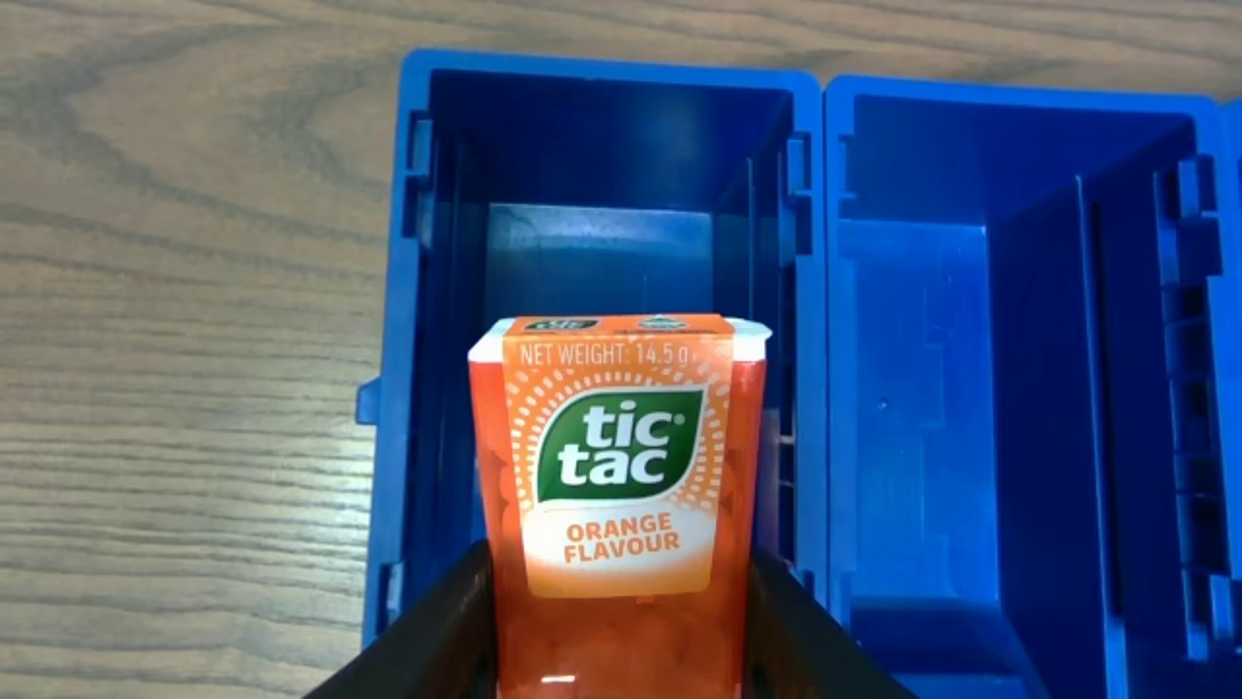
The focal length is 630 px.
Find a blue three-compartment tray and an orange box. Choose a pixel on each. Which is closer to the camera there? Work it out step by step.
Blue three-compartment tray: at (973, 239), depth ≈ 22.9 cm
Orange box: at (618, 397), depth ≈ 7.9 cm
Compare the depths: 7.9 < 22.9
Closer to the camera: orange box
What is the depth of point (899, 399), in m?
0.222
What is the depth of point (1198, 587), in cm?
15.1
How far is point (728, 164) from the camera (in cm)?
18.7
